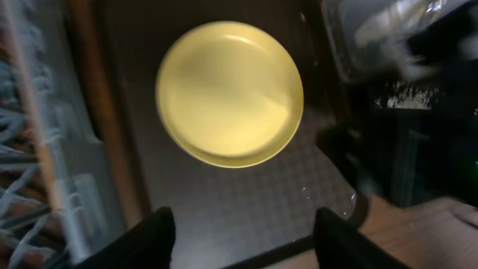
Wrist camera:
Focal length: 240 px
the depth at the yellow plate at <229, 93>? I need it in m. Looks like 0.320m.
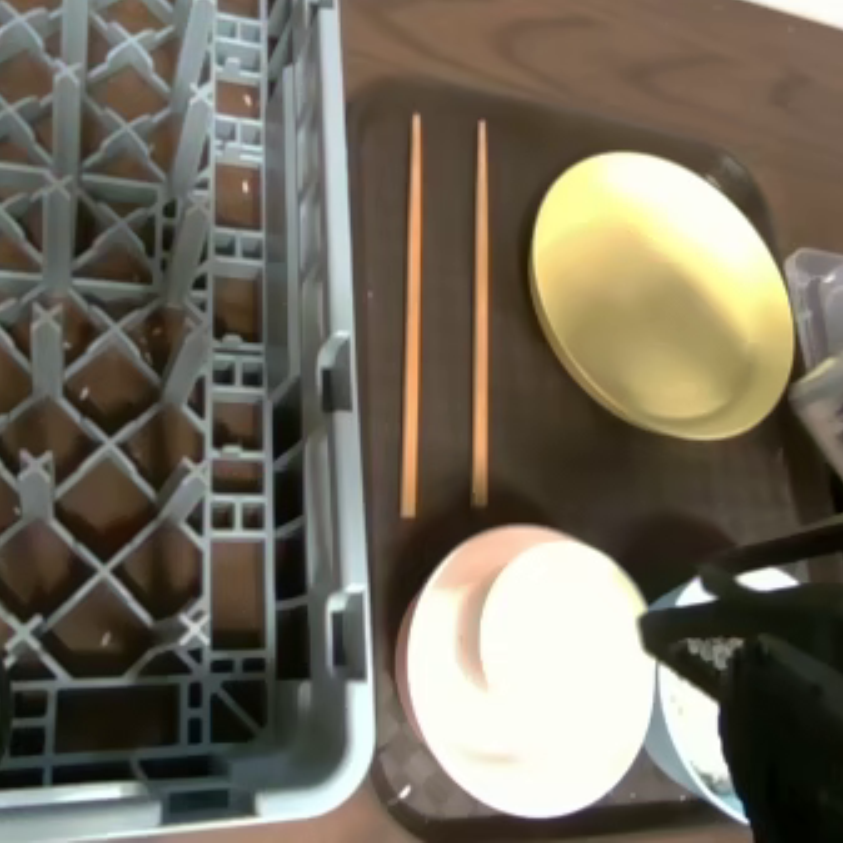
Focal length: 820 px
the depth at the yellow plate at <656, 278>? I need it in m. Looks like 0.499m.
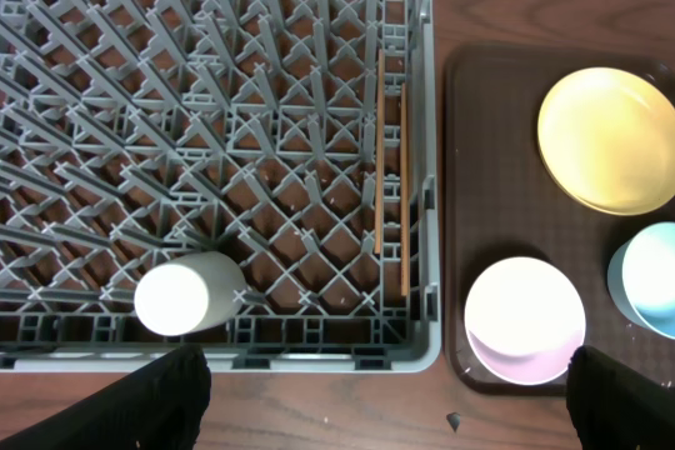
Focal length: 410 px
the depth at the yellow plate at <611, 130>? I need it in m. Looks like 0.488m.
